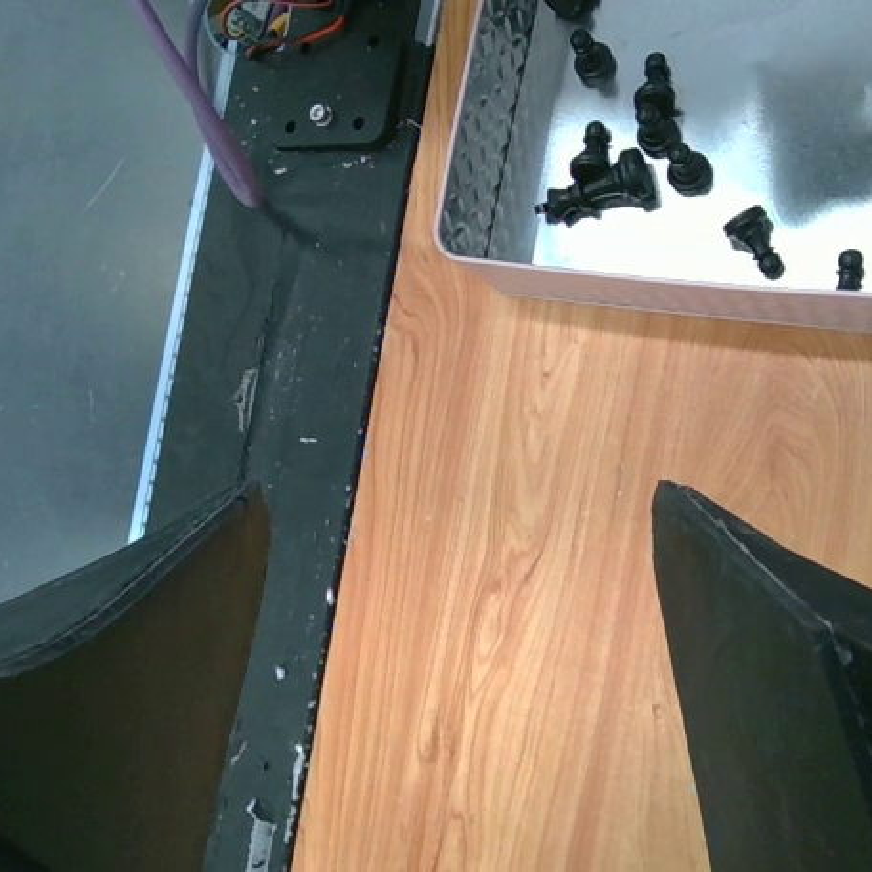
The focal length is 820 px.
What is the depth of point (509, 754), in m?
0.32
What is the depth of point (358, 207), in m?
0.38
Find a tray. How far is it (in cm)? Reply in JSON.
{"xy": [828, 48], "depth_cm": 29.6}
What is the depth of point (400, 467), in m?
0.36
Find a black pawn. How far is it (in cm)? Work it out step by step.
Pixel: (593, 54)
Opposite edges: (577, 29), (604, 83)
Size in the image = √((604 − 577)² + (83 − 29)²) = 60 px
Physical size ≈ 2.5 cm
Distance from the camera = focal length × physical size ÷ size in the image = 820 × 2.5 ÷ 60 = 34.2 cm
